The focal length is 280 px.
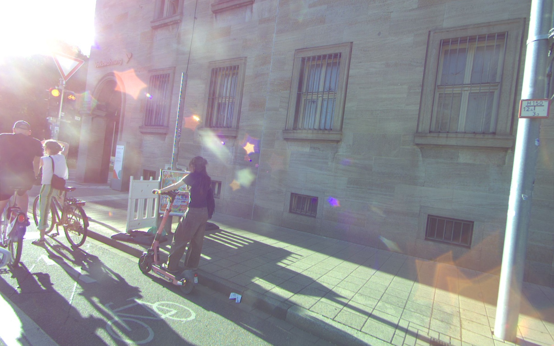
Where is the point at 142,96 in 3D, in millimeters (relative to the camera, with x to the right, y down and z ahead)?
(-5492, -3296, 11532)

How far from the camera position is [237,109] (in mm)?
8883

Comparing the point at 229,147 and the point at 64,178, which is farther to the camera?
the point at 229,147

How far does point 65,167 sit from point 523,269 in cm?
657

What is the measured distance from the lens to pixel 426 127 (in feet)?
20.0

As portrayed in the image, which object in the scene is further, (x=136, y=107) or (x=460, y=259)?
(x=136, y=107)

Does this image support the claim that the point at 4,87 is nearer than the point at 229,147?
No

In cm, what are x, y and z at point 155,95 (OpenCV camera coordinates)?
(-477, -321, 1106)

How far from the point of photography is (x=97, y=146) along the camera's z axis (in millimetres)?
13907

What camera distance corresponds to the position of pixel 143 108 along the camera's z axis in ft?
37.4

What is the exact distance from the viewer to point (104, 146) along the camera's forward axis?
14386 millimetres

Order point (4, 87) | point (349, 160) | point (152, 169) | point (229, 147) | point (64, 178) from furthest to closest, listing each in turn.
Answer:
point (4, 87)
point (152, 169)
point (229, 147)
point (349, 160)
point (64, 178)

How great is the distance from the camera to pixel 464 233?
19.1ft

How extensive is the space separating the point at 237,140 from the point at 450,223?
6.03 meters

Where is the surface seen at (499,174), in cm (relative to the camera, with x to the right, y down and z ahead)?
(424, -11, 546)

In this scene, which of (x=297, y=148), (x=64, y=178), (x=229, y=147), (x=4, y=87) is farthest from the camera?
(x=4, y=87)

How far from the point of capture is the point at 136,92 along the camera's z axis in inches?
463

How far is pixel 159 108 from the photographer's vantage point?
37.2 feet

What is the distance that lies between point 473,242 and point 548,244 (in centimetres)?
109

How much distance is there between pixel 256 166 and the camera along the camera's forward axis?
8.42 m

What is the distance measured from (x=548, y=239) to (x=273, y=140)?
6.22 meters

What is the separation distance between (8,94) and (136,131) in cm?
3262

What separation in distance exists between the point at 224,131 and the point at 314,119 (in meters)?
2.92
